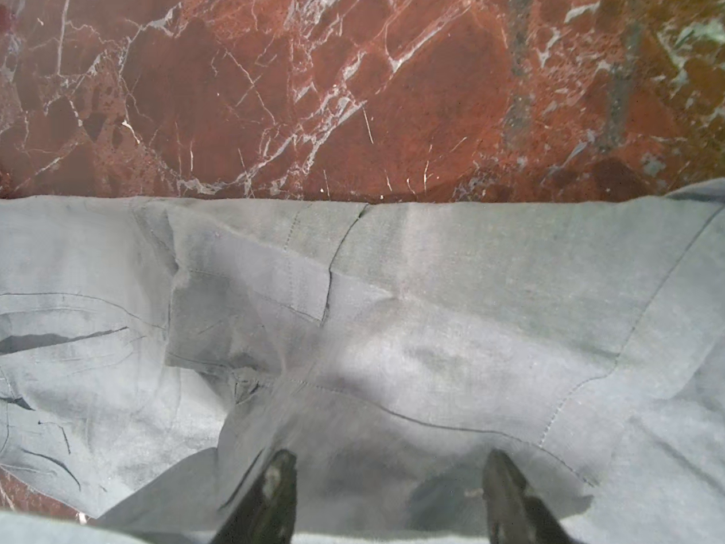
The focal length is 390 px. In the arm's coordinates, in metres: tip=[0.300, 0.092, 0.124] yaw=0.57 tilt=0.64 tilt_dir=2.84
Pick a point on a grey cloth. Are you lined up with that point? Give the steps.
Grey cloth: at (444, 288)
Where the gripper would land if it went straight down: (458, 376)
Gap right in the image ≈ -0.007 m
Gap up in the image ≈ 0.034 m
Image right, in the arm's axes = (cos(yaw), sin(yaw)) = (cos(0.57), sin(0.57)) = (0.842, 0.540)
Image up, in the arm's axes = (-sin(yaw), cos(yaw)) = (-0.540, 0.842)
Move = gap right * image right + gap up * image up = -0.007 * (0.842, 0.540) + 0.034 * (-0.540, 0.842) = (-0.024, 0.025) m
Goal = tip + move = (0.300, 0.092) + (-0.024, 0.025) = (0.276, 0.117) m
Distance to move = sqrt((-0.024)^2 + 0.025^2) = 0.035 m
Lined up (within 0.02 m)? 0.035 >= 0.02, so no
